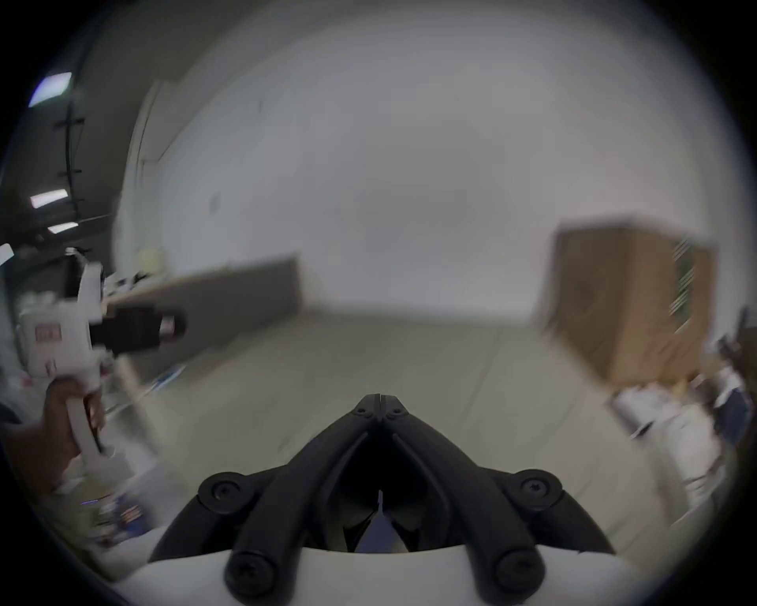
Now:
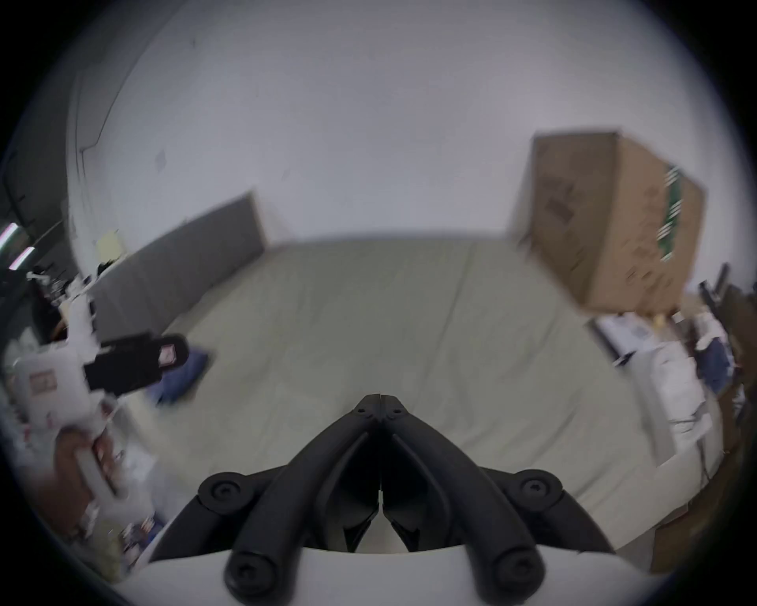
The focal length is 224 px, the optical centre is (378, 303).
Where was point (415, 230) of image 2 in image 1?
[446, 312]
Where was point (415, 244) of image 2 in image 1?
[446, 325]
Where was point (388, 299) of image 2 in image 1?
[416, 377]
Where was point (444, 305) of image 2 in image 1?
[469, 387]
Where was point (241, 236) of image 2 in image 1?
[281, 292]
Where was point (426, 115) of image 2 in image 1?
[464, 202]
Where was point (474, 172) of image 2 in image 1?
[505, 258]
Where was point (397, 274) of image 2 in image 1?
[427, 353]
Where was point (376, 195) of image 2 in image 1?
[413, 274]
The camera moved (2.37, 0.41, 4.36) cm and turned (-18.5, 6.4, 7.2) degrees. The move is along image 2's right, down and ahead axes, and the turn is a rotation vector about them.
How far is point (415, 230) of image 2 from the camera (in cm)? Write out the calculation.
In image 1: (446, 312)
Lens distortion: small
With the camera's turn undone = (446, 312) rotated by (18.5, -6.4, -7.2) degrees = (418, 231)
Shift in x = 418 - 415 = 3 px, too small to triangulate
Depth by eye: about 108.9 cm
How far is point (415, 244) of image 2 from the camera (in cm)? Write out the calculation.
In image 1: (446, 325)
Lens distortion: small
With the camera's turn undone = (446, 325) rotated by (18.5, -6.4, -7.2) degrees = (418, 245)
Shift in x = 418 - 415 = 3 px, too small to triangulate
Depth by eye: about 96.9 cm
